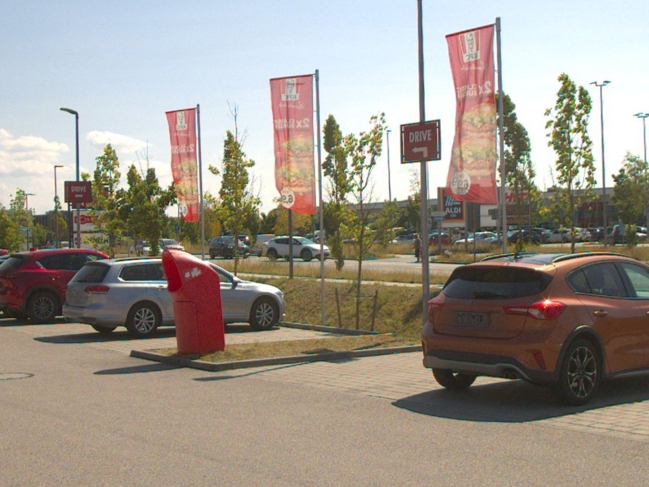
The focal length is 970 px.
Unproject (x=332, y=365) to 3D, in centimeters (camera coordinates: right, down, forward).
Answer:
(10, 162, 1368)

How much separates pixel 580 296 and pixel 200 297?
5.75 meters

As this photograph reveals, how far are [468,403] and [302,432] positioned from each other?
2406 millimetres

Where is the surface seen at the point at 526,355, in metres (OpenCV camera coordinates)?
(2.02, 1.07, 9.91)

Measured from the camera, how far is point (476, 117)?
23425 millimetres

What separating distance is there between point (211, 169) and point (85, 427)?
2257cm

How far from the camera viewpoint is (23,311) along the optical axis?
856 inches

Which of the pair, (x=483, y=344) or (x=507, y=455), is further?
(x=483, y=344)

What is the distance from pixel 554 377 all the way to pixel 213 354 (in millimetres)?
5574

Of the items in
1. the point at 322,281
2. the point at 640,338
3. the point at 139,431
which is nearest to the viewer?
the point at 139,431

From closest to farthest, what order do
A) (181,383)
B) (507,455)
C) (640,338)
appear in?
(507,455)
(640,338)
(181,383)

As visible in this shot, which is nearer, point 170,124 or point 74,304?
point 74,304

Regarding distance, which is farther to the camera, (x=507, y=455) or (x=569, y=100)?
(x=569, y=100)

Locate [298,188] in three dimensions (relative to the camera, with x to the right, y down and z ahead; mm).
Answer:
(-790, -1565, 29168)

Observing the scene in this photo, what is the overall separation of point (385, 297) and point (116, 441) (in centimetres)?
2189

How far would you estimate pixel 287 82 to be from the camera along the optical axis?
29336 mm

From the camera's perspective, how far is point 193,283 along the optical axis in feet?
45.6

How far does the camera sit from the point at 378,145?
991 inches

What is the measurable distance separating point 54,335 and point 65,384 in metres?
7.52

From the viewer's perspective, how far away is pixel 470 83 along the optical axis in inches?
930

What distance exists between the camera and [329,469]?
7.08 m

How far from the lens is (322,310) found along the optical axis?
3192 cm

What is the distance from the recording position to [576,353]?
32.7ft
